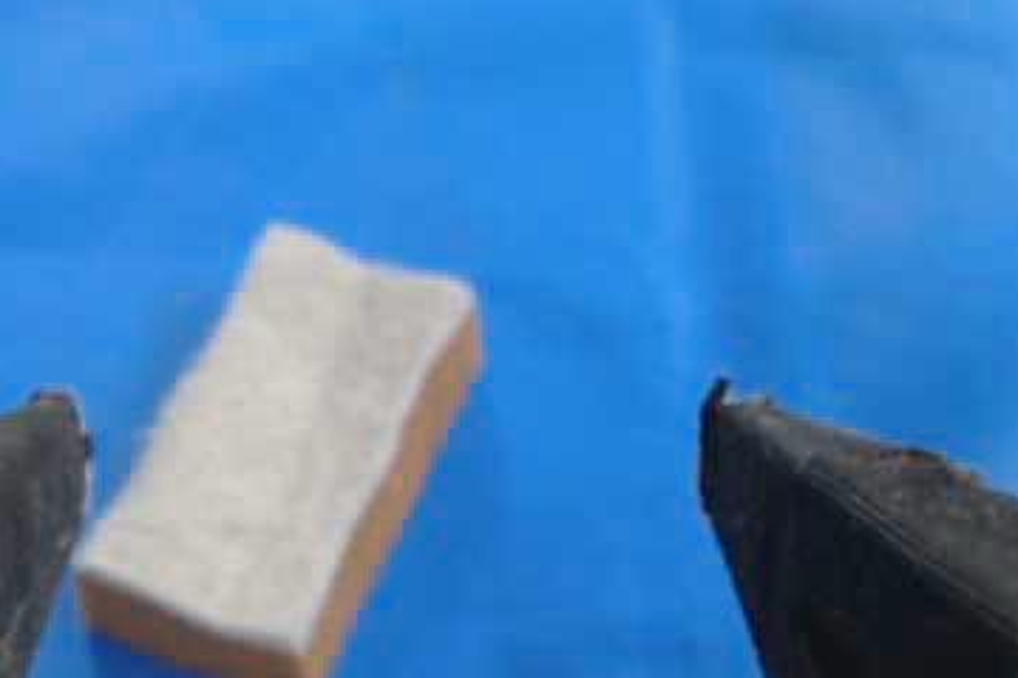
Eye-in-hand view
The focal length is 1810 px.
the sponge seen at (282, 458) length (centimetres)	11
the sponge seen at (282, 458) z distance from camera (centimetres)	41
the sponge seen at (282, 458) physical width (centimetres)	6
